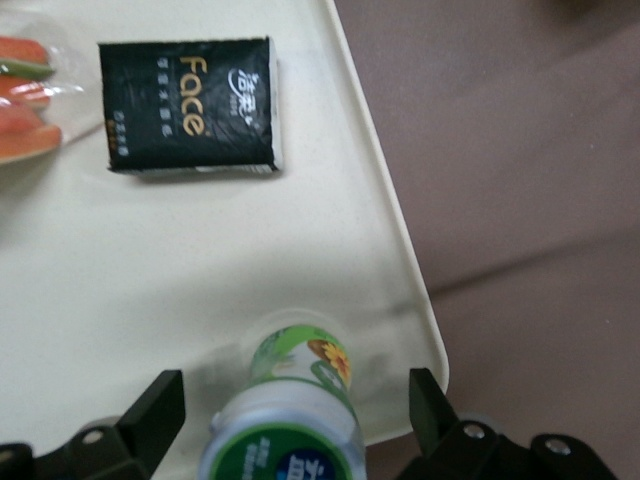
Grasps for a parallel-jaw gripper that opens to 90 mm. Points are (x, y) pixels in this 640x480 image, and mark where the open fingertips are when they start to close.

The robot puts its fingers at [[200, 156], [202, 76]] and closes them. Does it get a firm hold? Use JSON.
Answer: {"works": false, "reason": "too_narrow"}

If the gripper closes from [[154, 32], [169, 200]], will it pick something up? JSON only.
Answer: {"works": true}

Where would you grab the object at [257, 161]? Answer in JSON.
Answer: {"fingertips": [[199, 33], [206, 196]]}

